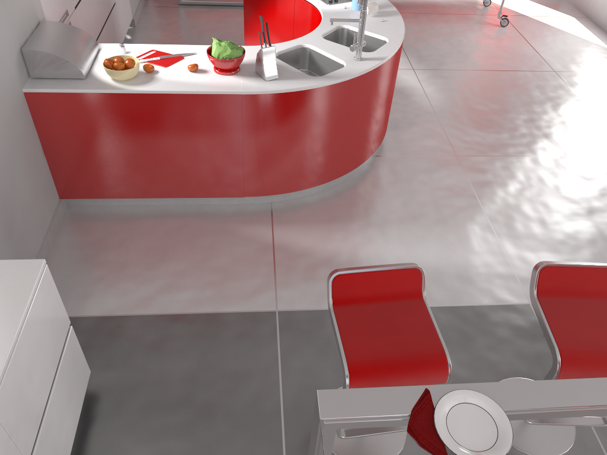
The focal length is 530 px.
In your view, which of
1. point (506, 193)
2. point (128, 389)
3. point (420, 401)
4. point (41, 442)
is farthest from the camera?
point (506, 193)

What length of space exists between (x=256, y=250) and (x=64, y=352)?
1.38m

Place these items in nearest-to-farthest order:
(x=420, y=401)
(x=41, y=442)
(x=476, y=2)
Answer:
(x=420, y=401) < (x=41, y=442) < (x=476, y=2)

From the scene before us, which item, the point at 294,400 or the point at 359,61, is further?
the point at 359,61

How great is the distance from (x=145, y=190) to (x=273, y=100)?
1.06m

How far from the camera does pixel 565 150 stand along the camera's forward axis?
4.36m

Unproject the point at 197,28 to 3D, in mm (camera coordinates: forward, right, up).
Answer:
(5744, -1163, 2173)

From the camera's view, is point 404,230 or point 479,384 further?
point 404,230

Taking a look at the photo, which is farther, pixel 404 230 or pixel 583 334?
pixel 404 230

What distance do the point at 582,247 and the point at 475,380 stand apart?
1.41 metres

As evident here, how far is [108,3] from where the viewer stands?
15.3 feet

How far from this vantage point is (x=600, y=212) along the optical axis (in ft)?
12.4

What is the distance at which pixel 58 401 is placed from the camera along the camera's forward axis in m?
2.11

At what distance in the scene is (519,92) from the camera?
5065mm

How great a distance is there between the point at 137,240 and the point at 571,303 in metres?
2.45

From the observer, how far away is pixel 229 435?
2.43 metres

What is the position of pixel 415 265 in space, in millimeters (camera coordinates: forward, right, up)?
(2109, 451, -151)

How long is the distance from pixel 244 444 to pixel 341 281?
0.95 metres

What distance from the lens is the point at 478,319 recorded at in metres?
3.01

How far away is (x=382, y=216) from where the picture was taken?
11.9 ft

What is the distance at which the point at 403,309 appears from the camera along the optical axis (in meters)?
2.08

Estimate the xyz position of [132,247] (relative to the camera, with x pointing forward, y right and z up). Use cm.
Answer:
(327, -106, -13)

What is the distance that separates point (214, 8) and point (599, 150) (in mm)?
4402
